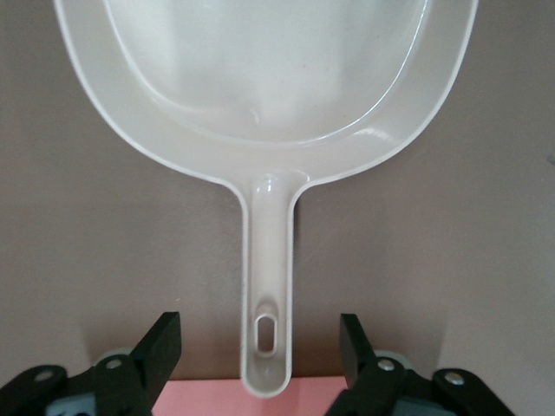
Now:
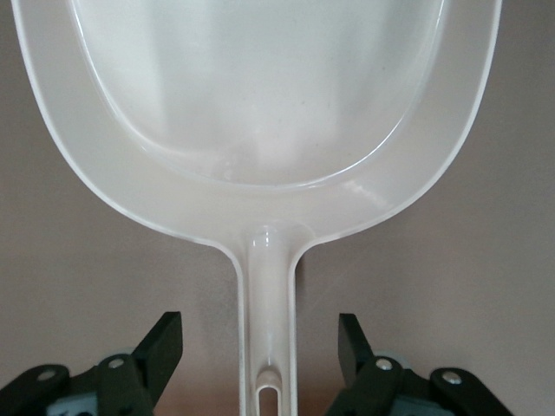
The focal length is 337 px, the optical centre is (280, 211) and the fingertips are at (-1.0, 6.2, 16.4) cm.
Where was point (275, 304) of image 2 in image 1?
[275, 242]
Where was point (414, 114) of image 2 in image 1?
[403, 79]
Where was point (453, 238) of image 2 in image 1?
[435, 198]
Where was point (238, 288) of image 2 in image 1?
[243, 222]
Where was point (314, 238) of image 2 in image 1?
[311, 181]
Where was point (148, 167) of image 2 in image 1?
[162, 120]
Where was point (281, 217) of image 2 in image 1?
[282, 167]
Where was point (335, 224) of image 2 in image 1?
[329, 171]
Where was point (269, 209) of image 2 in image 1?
[271, 161]
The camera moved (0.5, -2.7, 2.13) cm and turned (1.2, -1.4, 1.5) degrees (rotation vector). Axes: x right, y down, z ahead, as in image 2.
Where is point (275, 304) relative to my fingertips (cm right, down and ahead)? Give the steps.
Same point in image 1: (275, 242)
Lens distortion: small
Without the rotation = (275, 242) rotated by (-1.2, 1.4, -1.5) degrees = (284, 249)
Parallax in y = 249 - 304 = -55 px
Pixels from centre = 249 - 211 = 38 px
Depth = (focal length * move down - pixels from centre * move ahead) / parallax = (337 * (-2.7) - 38 * 2.13) / (-55) = (-909.9 - 80.94) / (-55) = -990.84 / (-55) = 18.0 cm
Right of the camera = (x - centre x) * depth / focal length = (275 - 280) * 18.0 / 337 = -0.3 cm
Down from the camera = (y - centre y) * depth / focal length = (304 - 211) * 18.0 / 337 = 5.0 cm
Offset = (right, down, depth) - fingertips = (-0.3, 5.0, 18.0) - (-1.0, 6.2, 16.4) = (0.7, -1.2, 1.6) cm
Would closing now pinch that exact spot? no
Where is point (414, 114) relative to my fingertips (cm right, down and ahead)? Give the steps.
Same point in image 1: (403, 79)
Lens distortion: small
Without the rotation = (403, 79) rotated by (-1.2, 1.4, -1.5) degrees = (408, 83)
Parallax in y = 83 - 114 = -31 px
Pixels from centre = 83 - 211 = -128 px
Depth = (focal length * move down - pixels from centre * move ahead) / parallax = (337 * (-2.7) - (-128) * 2.13) / (-31) = (-909.9 - (-272.64)) / (-31) = -637.26 / (-31) = 20.6 cm
Right of the camera = (x - centre x) * depth / focal length = (414 - 280) * 20.6 / 337 = 8.2 cm
Down from the camera = (y - centre y) * depth / focal length = (114 - 211) * 20.6 / 337 = -5.9 cm
Offset = (right, down, depth) - fingertips = (8.2, -5.9, 20.6) - (-1.0, 6.2, 16.4) = (9.2, -12.1, 4.2) cm
Would closing now pinch that exact spot? no
